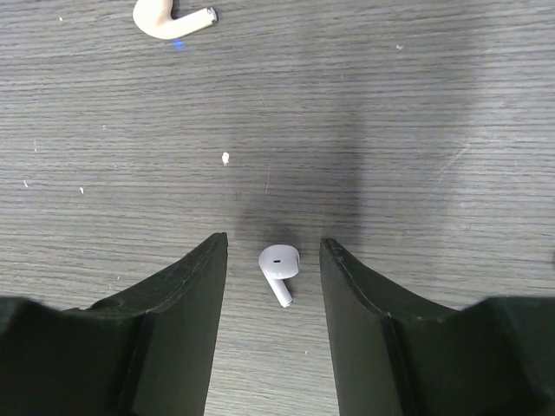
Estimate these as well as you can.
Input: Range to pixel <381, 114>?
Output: Approximately 133 mm.
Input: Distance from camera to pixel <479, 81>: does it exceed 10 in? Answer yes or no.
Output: No.
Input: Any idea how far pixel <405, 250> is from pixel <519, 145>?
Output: I'd say 58 mm.
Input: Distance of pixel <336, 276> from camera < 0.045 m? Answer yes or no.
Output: No.
